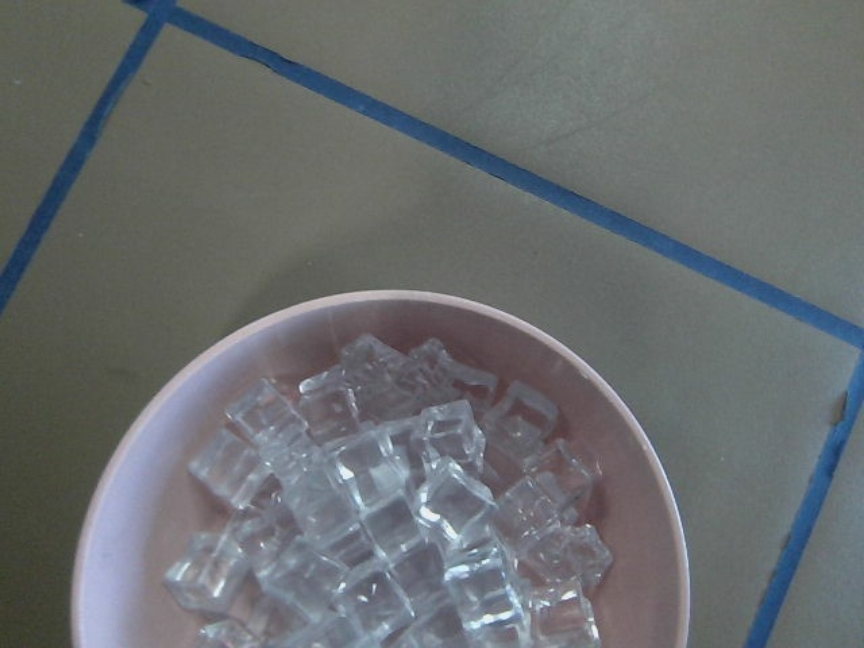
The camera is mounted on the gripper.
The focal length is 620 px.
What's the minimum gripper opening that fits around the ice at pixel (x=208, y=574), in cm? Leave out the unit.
2.6

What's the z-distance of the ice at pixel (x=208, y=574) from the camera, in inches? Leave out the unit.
9.9

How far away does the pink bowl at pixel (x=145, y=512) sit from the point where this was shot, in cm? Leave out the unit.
23.1

